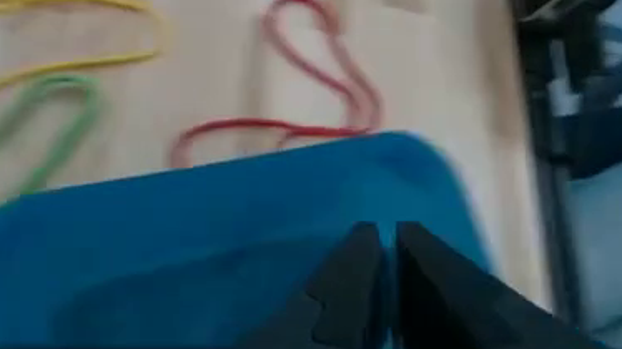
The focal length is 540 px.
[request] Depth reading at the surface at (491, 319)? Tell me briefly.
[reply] Its depth is about 6.6cm.
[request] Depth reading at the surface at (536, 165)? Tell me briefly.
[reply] Its depth is about 25.7cm.
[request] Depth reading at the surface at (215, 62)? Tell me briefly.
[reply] Its depth is about 22.5cm.
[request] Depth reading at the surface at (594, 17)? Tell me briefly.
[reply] Its depth is about 24.8cm.
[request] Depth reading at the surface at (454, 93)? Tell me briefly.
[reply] Its depth is about 25.8cm.
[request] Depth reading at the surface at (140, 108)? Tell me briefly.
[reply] Its depth is about 20.8cm.
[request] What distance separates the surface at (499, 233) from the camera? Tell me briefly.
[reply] That's 23.6cm.
